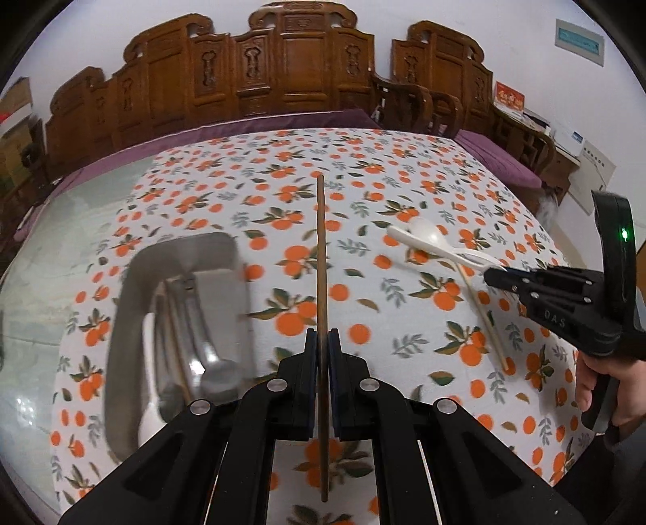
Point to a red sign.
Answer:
(510, 99)

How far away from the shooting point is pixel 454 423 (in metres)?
0.053

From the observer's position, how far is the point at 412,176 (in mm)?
417

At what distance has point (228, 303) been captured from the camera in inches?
9.21

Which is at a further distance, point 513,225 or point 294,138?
point 294,138

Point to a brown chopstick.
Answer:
(321, 250)

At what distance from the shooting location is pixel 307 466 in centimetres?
14.9

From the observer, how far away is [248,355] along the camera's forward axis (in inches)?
8.01

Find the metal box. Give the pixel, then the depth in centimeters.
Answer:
[133,307], 19.3 centimeters

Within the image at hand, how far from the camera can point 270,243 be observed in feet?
0.958

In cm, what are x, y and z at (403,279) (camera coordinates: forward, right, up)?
(26.5, 9.0, -0.5)

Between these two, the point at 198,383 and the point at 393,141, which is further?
the point at 393,141

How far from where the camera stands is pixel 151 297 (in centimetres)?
23.0

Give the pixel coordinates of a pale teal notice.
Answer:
(579, 43)

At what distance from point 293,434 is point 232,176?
42.6 centimetres

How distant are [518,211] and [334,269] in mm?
431

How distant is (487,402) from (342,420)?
0.205 m

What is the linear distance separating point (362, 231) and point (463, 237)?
6.06 inches

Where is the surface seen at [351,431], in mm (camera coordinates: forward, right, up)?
(62, 9, -46)

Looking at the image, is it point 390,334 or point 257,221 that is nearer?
point 390,334

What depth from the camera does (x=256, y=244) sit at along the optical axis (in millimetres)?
290
